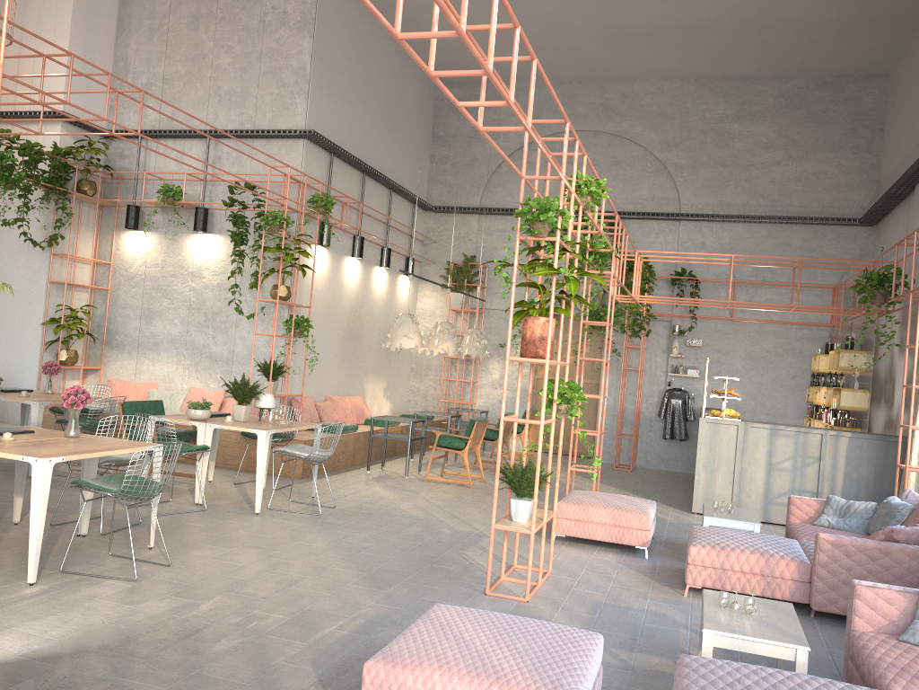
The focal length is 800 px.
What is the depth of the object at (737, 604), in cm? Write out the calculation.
Endpoints: (719, 601), (756, 607)
Physical size ≈ 21.2 cm
Size in the image = √((756 − 719)² + (607 − 601)²) = 37 px
Distance = focal length × physical size / size in the image = 800 × 21.2 / 37 = 458.4 cm
